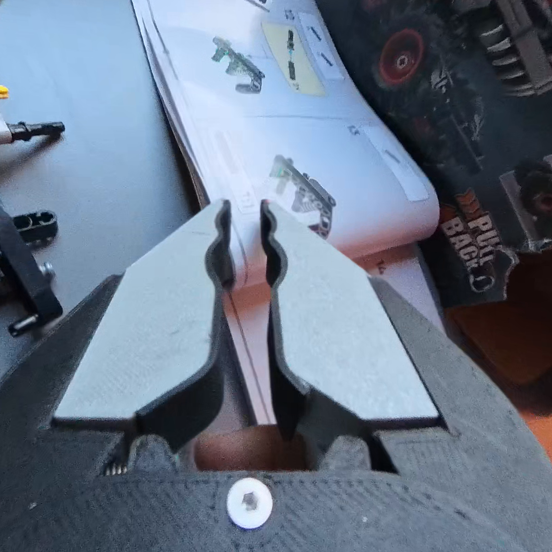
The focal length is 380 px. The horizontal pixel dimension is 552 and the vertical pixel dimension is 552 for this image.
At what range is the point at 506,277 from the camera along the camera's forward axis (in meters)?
0.188

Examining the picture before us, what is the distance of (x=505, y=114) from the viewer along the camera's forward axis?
0.585ft

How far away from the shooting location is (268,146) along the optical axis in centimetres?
17.6

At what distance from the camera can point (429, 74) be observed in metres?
0.199

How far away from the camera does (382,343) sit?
81 mm

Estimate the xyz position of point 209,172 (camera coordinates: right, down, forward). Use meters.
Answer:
(-0.028, -0.045, 0.154)

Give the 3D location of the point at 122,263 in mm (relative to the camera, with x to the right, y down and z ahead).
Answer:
(-64, -7, 152)

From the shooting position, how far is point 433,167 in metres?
0.215

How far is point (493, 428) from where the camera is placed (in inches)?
2.70

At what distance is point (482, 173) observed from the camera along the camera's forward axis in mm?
195

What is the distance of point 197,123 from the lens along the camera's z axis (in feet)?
0.539

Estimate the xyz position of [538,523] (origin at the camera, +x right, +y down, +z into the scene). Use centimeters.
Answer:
(3.5, 3.2, 5.8)

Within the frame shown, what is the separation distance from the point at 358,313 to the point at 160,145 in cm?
13.0
